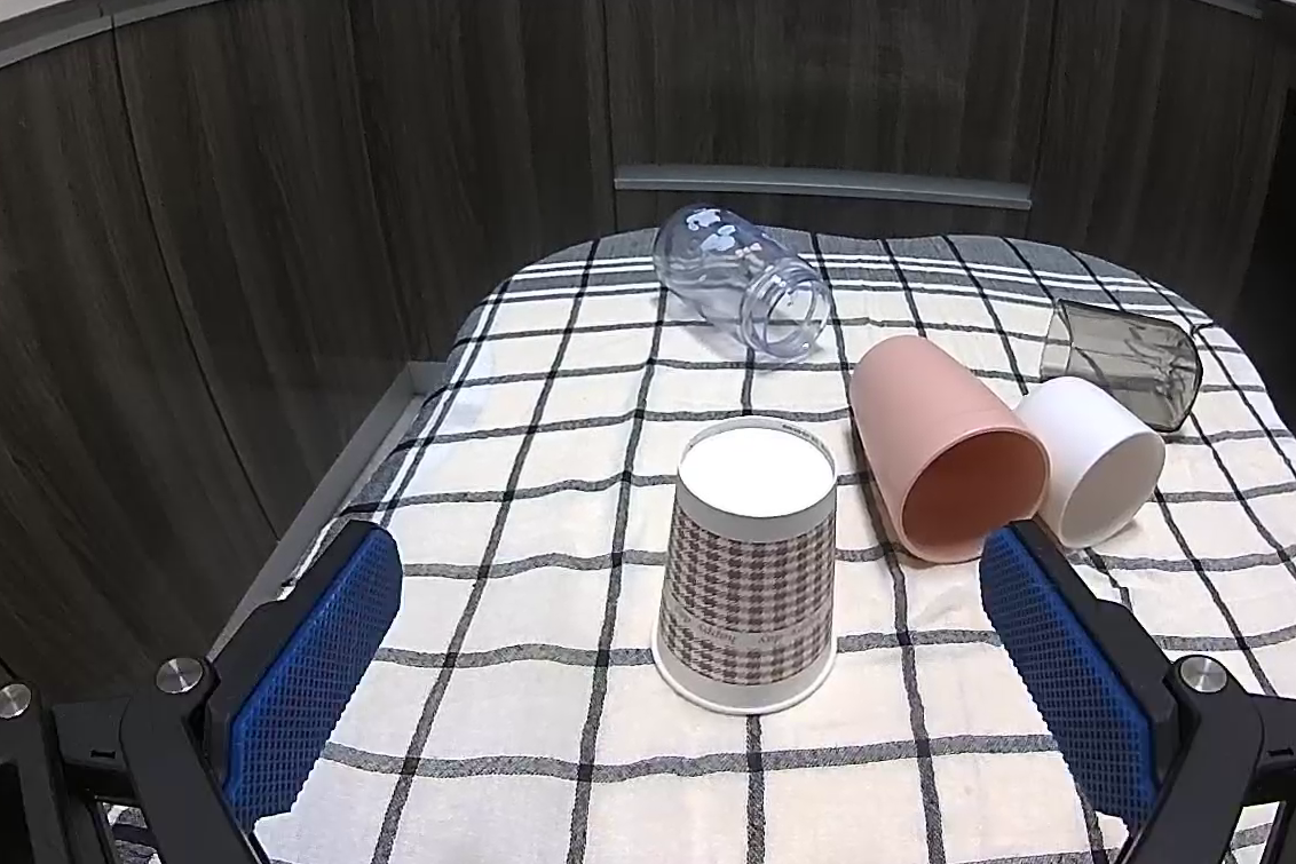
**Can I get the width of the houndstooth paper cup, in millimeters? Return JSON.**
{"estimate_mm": 55}

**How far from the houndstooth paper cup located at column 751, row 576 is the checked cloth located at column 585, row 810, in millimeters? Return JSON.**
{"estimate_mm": 100}

